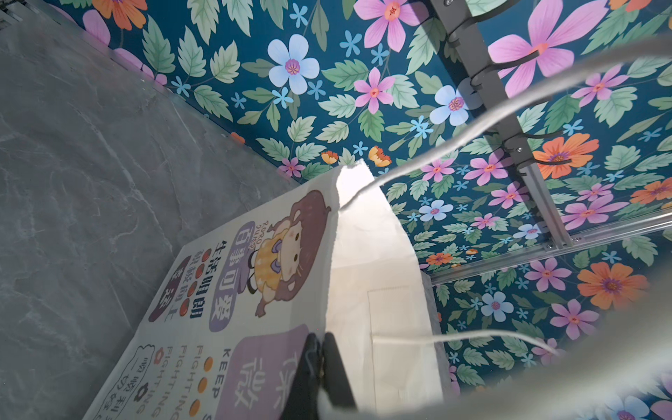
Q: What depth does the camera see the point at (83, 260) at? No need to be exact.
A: The point at (83, 260) sits about 261 millimetres away.
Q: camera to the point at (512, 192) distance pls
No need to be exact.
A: 576 millimetres or so.
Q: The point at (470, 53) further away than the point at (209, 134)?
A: no
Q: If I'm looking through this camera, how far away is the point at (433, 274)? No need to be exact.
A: That's 920 millimetres.
